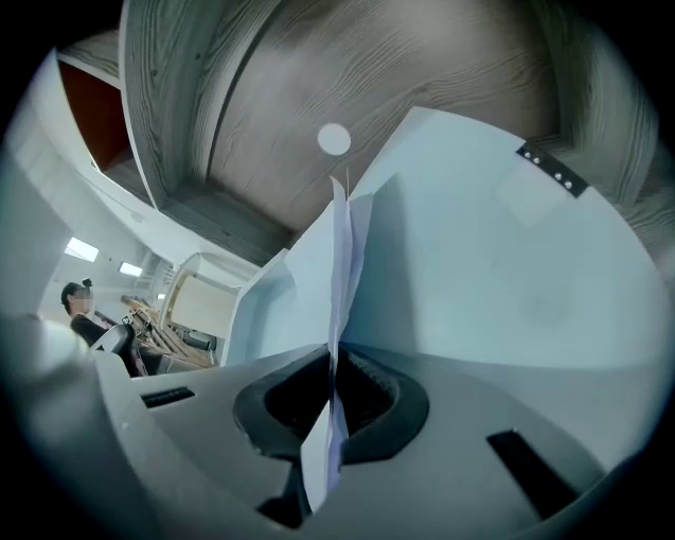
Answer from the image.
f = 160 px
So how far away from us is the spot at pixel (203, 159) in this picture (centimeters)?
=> 23.4 cm
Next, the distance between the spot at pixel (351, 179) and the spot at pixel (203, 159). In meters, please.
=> 0.313 m
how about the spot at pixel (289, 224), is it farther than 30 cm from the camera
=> yes
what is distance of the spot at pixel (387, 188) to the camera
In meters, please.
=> 0.139 m
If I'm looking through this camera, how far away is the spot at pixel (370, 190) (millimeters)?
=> 161 mm
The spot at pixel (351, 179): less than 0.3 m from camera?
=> yes
